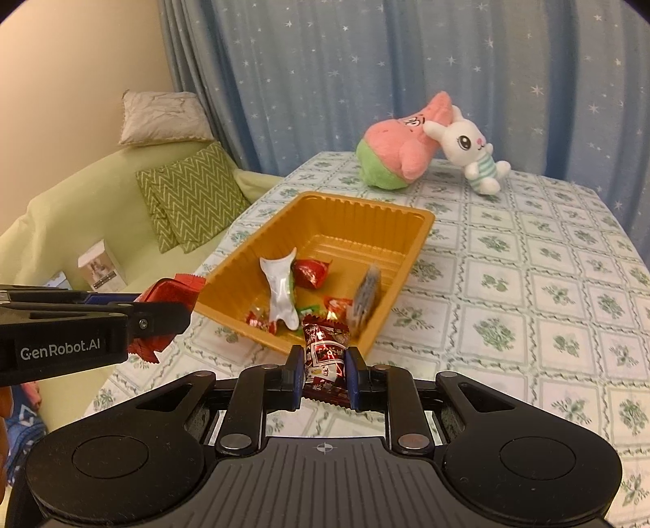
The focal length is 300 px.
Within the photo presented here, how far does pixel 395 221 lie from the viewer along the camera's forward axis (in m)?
0.414

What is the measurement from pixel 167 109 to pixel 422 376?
1.418 m

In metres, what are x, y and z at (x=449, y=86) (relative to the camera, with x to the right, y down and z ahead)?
(0.345, -0.535, 0.658)

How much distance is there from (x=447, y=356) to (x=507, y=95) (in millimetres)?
693

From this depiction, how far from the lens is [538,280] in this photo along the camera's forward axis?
0.346m

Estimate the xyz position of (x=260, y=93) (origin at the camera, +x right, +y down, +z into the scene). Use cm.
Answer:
(-27.3, -80.2, 109.7)

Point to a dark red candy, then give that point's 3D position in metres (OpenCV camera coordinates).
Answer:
(325, 349), at (0.001, 0.032, 0.139)

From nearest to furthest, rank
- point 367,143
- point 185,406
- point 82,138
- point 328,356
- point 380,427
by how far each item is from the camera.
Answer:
point 185,406
point 328,356
point 380,427
point 367,143
point 82,138

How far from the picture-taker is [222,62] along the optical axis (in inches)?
41.67

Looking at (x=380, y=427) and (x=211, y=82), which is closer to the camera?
(x=380, y=427)

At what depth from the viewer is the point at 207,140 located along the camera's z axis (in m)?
1.205

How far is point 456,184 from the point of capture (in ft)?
1.895

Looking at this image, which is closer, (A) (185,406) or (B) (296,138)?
(A) (185,406)

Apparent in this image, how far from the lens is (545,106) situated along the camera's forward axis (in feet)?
1.571

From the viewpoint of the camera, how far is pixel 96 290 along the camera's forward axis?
3.038 feet

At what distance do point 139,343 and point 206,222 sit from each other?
1.124 metres

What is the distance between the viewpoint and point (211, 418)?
0.078m

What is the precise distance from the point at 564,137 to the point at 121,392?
1.064 metres
